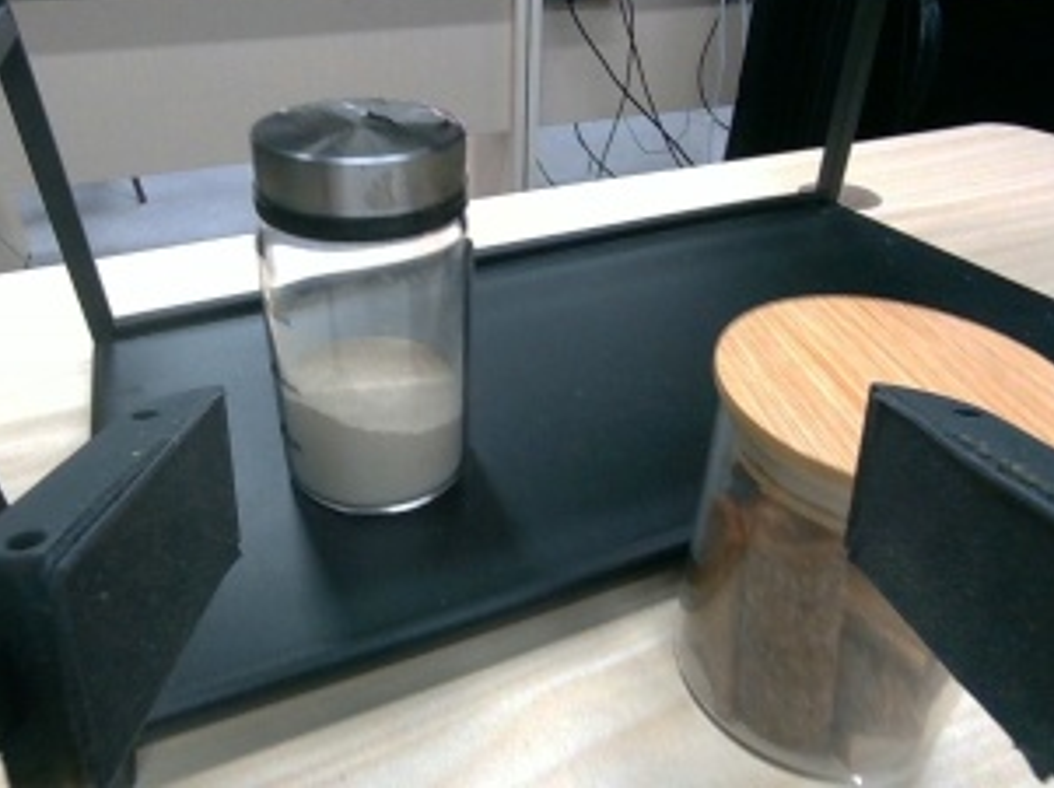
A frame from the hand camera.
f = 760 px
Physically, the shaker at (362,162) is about twelve centimetres in length.
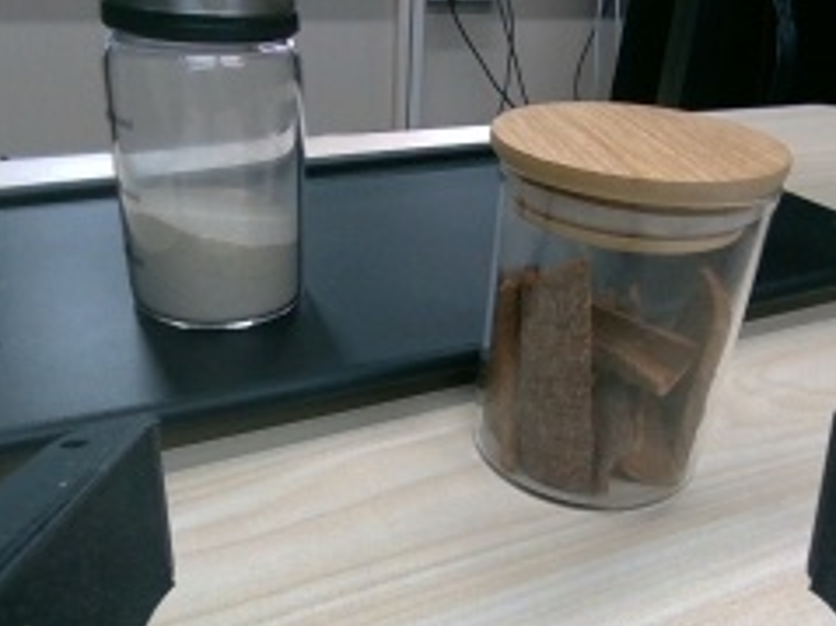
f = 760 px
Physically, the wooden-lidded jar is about ten centimetres in length.
